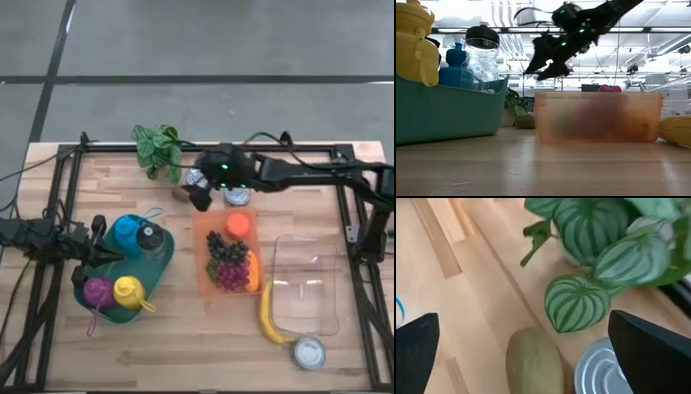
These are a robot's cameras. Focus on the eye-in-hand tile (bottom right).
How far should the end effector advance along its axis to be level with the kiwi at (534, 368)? 7.9 cm or so.
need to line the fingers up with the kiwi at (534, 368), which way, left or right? Right, as far as I can tell.
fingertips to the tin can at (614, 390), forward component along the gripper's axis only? 7.2 cm ahead.
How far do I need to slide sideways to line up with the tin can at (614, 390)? Around 7.6 cm right.
